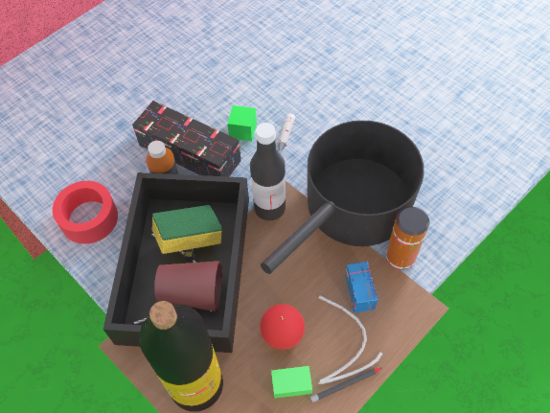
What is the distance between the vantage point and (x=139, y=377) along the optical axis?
3.322 feet

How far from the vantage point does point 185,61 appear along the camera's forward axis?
1377 millimetres

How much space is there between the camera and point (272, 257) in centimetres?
96.2

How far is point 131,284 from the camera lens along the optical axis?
1.089 meters

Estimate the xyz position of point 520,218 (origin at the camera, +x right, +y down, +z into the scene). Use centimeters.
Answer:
(75.3, 3.8, 192.9)

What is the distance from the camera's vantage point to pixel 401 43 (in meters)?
1.390

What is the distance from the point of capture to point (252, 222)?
115.9 cm

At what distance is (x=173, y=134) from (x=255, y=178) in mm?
223

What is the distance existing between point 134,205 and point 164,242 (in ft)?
0.323

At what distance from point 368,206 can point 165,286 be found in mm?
406

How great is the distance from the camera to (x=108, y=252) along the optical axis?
1.136m

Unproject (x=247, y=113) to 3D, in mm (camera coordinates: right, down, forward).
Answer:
(-54, -183, 1237)

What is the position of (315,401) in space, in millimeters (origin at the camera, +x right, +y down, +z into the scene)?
(64, 307, 981)

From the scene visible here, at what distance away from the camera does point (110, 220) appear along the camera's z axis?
1.139m

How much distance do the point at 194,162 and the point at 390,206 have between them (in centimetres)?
37.9

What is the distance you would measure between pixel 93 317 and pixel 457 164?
1.122 metres

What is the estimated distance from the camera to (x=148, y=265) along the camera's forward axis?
1114 mm
